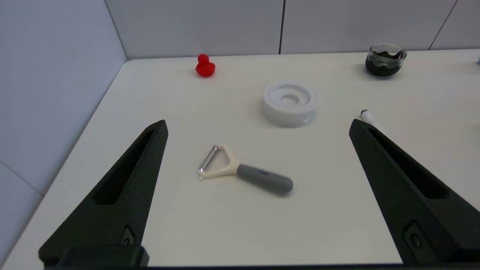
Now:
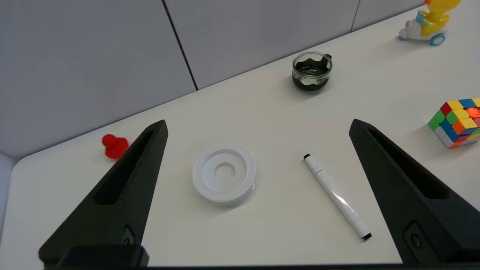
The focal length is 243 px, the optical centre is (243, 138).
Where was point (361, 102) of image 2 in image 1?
[426, 94]
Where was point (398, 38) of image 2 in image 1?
[477, 62]
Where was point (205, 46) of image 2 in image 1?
[302, 14]
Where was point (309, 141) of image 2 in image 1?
[369, 106]
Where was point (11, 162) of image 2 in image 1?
[125, 59]
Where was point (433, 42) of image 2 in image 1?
out of view
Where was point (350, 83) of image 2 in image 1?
[418, 80]
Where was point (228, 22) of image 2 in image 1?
out of view
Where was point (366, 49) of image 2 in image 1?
[441, 63]
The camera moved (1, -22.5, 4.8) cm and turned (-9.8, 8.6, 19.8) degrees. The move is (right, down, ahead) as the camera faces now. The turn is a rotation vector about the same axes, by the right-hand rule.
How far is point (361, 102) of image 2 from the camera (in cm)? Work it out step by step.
In image 1: (426, 94)
Lens distortion: small
With the camera's turn undone = (426, 94) rotated by (9.8, -8.6, -19.8) degrees = (353, 3)
Parallax in y = 3 - 102 = -99 px
Pixels from centre = 3 - 138 = -135 px
Depth = (focal length · move down - pixels from centre · move ahead) / parallax = (243 · (-22.5) - (-135) · 4.8) / (-99) = (-5467.5 - (-648)) / (-99) = -4819.5 / (-99) = 48.7 cm
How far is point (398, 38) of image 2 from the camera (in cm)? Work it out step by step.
In image 1: (477, 62)
Lens distortion: small
With the camera's turn undone = (477, 62) rotated by (9.8, -8.6, -19.8) degrees = (390, -43)
Parallax in y = -43 - 38 = -81 px
Pixels from centre = -43 - 138 = -181 px
Depth = (focal length · move down - pixels from centre · move ahead) / parallax = (243 · (-22.5) - (-181) · 4.8) / (-81) = (-5467.5 - (-868.8)) / (-81) = -4598.7 / (-81) = 56.8 cm
